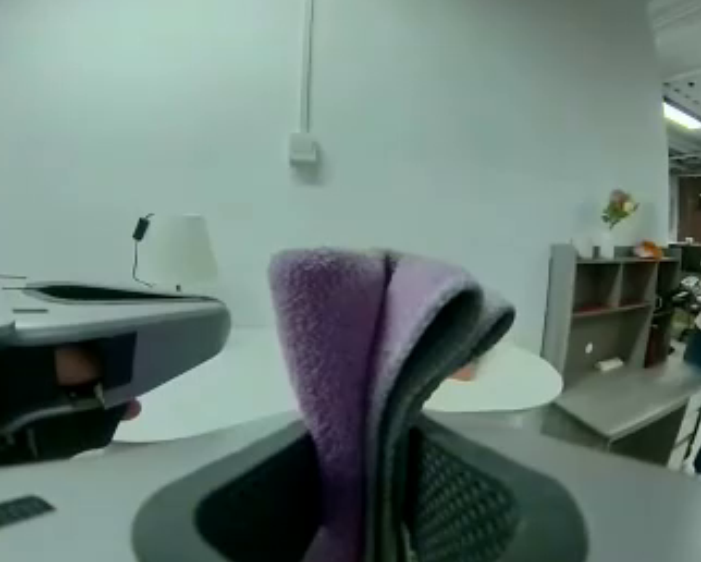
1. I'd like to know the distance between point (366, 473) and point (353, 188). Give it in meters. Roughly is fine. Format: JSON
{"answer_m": 1.02}
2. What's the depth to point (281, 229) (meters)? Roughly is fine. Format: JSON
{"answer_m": 1.03}
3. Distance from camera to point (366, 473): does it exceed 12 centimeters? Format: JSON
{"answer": false}
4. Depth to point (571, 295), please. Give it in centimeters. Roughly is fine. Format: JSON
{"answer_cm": 115}
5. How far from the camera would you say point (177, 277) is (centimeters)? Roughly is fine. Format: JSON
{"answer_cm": 77}
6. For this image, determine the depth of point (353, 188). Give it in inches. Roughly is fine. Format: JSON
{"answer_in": 41}
